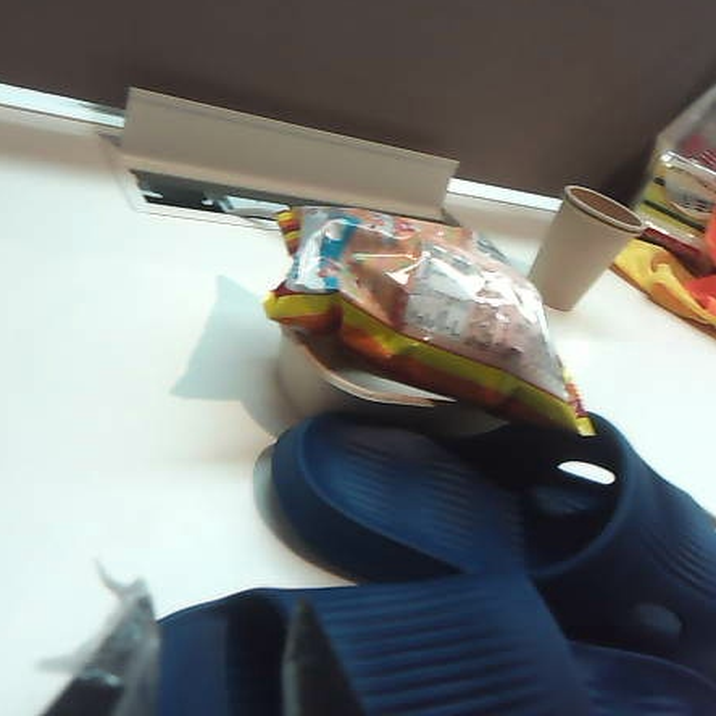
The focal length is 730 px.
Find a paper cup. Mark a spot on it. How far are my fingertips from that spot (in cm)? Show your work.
Where the fingertips would meet: pixel (221, 624), depth ≈ 9.5 cm
Paper cup: pixel (592, 228), depth ≈ 64.8 cm
Ahead = object depth - fingertip depth = 64.8 - 9.5 = 55.3 cm
Right of the fingertips ≈ 27.4 cm
Down from the fingertips ≈ -12.9 cm
Distance = √(ahead² + right² + down²) = √(55.3² + 27.4² + (-12.9)²) = 63.0 cm
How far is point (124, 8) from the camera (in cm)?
59.4
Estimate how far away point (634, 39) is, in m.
0.813
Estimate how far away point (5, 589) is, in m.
0.268
